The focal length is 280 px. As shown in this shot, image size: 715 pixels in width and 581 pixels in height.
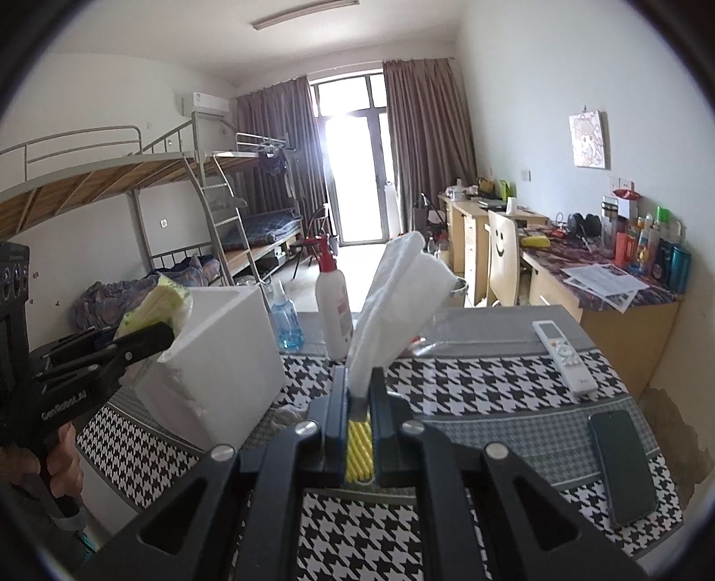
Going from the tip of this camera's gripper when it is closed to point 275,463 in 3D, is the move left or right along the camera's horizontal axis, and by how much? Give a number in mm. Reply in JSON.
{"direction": "left", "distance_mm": 23}

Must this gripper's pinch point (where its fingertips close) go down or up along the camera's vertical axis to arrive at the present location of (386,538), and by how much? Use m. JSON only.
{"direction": "down", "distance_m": 0.179}

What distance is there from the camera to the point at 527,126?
145.2cm

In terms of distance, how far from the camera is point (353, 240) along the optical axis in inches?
161.57

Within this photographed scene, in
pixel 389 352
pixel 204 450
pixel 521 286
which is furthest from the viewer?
pixel 521 286

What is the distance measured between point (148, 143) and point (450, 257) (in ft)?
11.61

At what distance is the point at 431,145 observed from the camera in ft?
10.29

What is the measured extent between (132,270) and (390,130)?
350.1 centimetres

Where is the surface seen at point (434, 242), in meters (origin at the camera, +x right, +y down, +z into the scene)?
(0.860, -0.709, 2.961)

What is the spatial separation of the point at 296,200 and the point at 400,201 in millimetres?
1427

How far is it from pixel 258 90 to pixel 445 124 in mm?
2823

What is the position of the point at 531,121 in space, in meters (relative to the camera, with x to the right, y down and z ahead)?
(1.264, -1.340, 1.360)

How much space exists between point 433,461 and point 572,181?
5.784 feet

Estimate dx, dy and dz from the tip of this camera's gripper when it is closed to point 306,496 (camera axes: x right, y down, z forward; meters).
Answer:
(-0.055, 0.166, 0.105)

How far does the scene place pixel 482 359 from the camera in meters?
0.40

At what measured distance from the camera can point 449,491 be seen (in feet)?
0.17

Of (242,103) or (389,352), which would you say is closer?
(389,352)

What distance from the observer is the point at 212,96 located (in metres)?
2.49

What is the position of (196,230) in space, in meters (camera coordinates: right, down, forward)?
(-2.003, -0.919, 2.894)

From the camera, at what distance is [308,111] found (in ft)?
10.26

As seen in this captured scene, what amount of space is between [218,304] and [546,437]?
473 mm

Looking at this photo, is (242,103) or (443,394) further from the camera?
(242,103)

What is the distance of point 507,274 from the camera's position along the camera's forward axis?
3.384 feet

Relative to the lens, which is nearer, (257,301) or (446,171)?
(257,301)

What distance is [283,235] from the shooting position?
3.31 meters

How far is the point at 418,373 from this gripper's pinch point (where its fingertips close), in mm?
290

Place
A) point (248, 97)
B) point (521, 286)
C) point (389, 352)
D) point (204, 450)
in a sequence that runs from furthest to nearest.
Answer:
point (248, 97) > point (521, 286) > point (204, 450) > point (389, 352)
